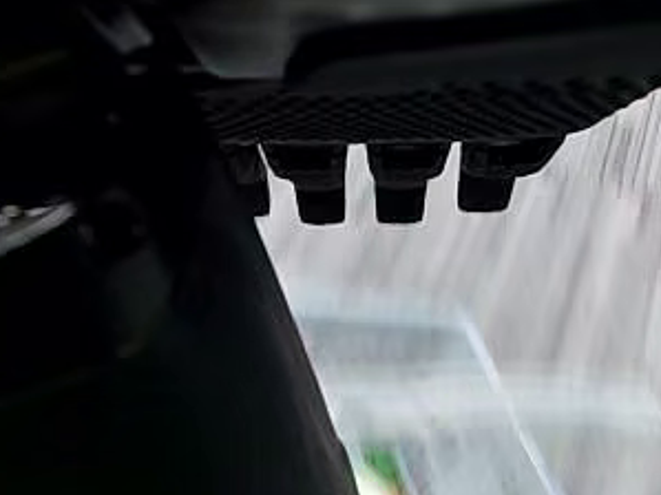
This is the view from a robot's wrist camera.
**If you stretched a string from the spot at pixel (233, 135) straight to the spot at pixel (259, 454), how long would it be in centimeters? Digits only.**
3.5

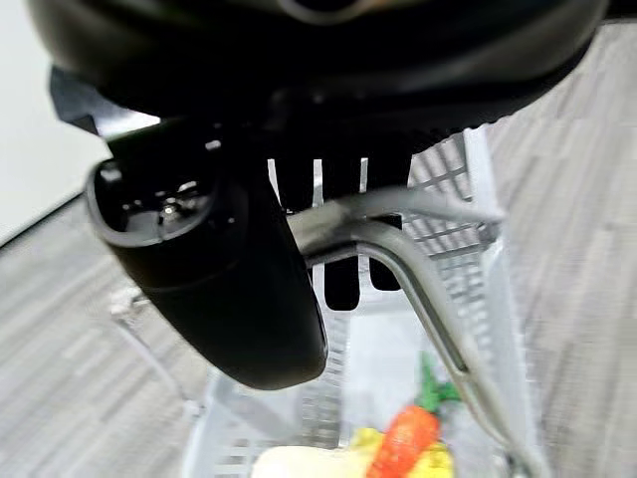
**If you stretched a string from the spot at pixel (369, 190) straight to the spot at pixel (89, 84), how long would it be in centimeters? Digits only.**
7.5

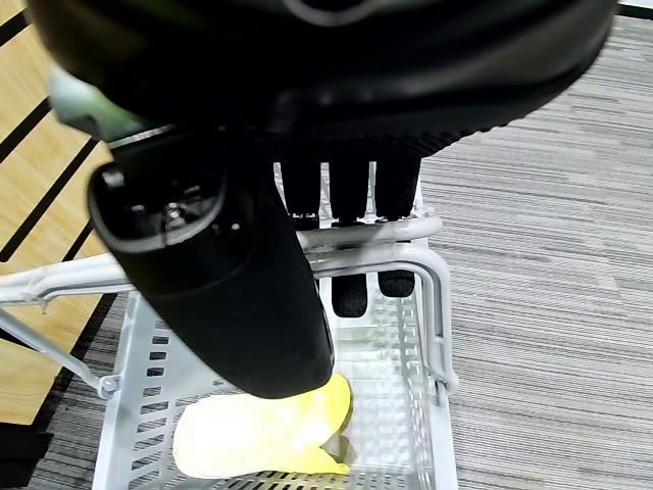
**If you stretched a string from the spot at pixel (538, 320) straight to the spot at pixel (612, 414), how long would it be in centimeters? Digits only.**
19.3

